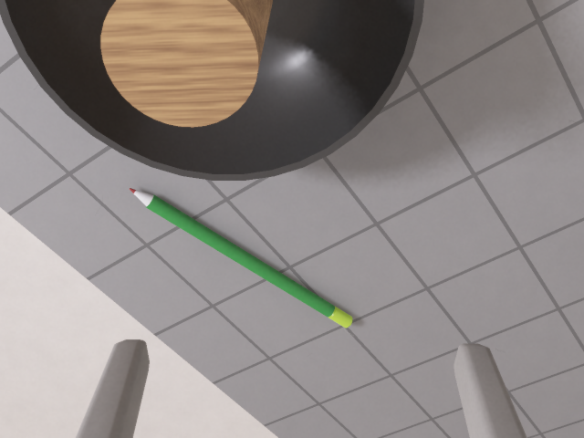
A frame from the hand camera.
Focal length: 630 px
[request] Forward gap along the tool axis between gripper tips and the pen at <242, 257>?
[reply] about 0.149 meters
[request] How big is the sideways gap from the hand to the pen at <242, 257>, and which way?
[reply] left: 0.031 meters
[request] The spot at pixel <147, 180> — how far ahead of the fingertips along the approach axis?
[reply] about 0.157 meters
